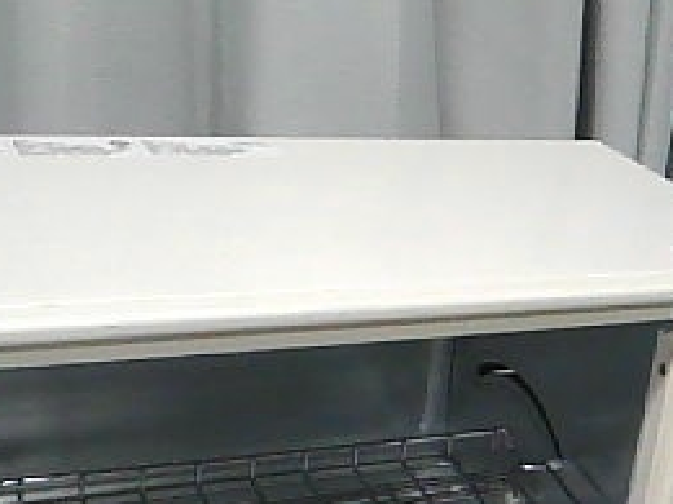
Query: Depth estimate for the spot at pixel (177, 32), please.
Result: It's about 68.1 cm away.
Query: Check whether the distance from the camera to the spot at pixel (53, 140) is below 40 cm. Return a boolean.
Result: False
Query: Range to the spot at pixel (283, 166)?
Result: Around 55.8 cm.
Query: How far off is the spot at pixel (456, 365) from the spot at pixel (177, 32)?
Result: Best guess: 22.5 cm.
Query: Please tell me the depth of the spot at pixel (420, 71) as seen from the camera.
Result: 70.1 cm.
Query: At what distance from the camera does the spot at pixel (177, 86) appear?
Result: Somewhere near 69.0 cm.
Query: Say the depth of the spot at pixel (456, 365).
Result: The depth is 65.0 cm.
